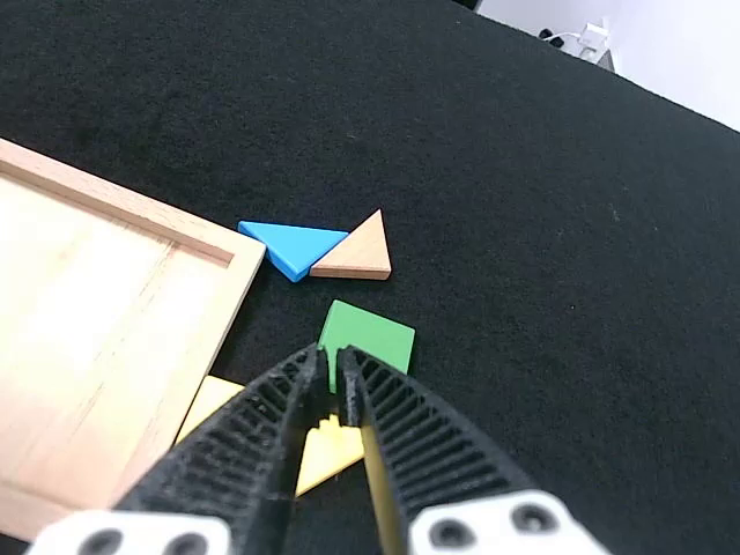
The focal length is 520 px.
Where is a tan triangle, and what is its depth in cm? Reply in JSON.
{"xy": [361, 252], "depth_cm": 21.6}
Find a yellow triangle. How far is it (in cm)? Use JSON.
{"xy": [319, 454], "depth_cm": 17.7}
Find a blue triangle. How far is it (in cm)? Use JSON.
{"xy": [295, 245], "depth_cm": 20.9}
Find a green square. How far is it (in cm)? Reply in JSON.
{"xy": [371, 337], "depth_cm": 19.6}
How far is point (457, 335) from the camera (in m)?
0.218
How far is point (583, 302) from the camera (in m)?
0.248
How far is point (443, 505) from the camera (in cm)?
8.4
